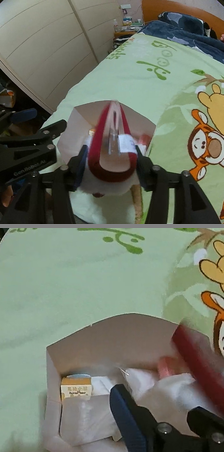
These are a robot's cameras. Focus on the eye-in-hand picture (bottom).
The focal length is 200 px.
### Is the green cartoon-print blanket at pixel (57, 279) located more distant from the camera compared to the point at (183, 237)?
no

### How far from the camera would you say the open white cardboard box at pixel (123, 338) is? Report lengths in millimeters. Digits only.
252

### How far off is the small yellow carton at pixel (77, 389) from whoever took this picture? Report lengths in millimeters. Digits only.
282

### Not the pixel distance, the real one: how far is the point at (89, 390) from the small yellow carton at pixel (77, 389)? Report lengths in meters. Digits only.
0.018

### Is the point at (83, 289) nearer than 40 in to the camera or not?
yes

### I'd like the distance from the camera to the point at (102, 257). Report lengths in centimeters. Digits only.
47.0

